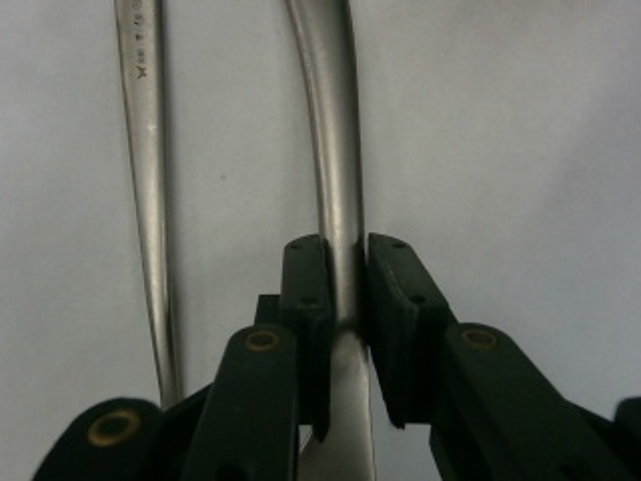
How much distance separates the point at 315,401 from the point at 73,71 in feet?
0.372

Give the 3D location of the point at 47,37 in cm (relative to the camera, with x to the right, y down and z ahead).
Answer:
(-7.8, -5.8, 12.1)

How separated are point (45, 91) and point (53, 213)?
0.115ft

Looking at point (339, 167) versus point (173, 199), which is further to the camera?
point (173, 199)

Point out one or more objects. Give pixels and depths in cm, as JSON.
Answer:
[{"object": "knife handle", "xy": [337, 181], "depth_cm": 9.8}]

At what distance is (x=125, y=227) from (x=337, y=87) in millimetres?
69

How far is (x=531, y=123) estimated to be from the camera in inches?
5.17

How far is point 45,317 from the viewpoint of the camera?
0.115 m

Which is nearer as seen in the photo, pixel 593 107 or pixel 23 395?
pixel 23 395

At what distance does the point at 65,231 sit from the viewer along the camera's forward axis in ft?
0.385

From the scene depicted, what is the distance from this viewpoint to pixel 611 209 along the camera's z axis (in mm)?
131

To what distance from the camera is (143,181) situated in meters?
0.120

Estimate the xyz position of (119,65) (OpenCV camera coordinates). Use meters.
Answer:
(-0.058, -0.050, 0.122)

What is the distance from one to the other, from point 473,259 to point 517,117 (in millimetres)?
45

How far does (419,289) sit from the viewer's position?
7.5 centimetres

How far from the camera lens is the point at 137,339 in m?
0.117

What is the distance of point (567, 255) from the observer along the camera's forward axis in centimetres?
12.9
